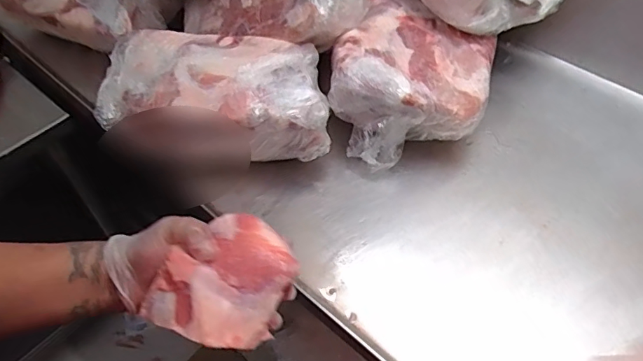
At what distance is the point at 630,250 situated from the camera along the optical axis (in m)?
0.656

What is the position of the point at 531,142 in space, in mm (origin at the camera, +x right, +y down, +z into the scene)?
(346, -63, 791)

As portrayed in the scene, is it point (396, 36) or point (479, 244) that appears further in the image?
point (396, 36)

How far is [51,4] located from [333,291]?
2.326 ft

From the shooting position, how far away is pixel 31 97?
0.897 meters

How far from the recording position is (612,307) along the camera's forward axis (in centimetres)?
61.1

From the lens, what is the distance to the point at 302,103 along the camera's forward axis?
66.7 centimetres

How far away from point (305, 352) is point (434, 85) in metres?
0.599

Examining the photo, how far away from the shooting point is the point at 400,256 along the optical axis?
0.665 m

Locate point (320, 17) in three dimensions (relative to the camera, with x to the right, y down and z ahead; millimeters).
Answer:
(-2, -243, 713)

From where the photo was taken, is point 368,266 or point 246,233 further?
point 368,266

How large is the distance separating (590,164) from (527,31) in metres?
0.300

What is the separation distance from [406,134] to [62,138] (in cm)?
61.2

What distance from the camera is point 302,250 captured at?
67.1 centimetres

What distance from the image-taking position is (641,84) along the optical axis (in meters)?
0.834

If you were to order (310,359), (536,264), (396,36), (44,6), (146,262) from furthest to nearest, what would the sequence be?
1. (310,359)
2. (44,6)
3. (396,36)
4. (536,264)
5. (146,262)

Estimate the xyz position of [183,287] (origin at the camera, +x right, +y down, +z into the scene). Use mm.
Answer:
(-120, 93, 416)

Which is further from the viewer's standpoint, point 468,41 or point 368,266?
point 468,41

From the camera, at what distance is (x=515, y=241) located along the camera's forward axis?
0.675 meters

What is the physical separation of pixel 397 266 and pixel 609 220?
31.6 centimetres

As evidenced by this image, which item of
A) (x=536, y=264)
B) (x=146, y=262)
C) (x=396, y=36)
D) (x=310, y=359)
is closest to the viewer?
(x=146, y=262)

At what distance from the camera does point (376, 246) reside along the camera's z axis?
674 millimetres

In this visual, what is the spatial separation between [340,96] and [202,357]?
3.114 ft
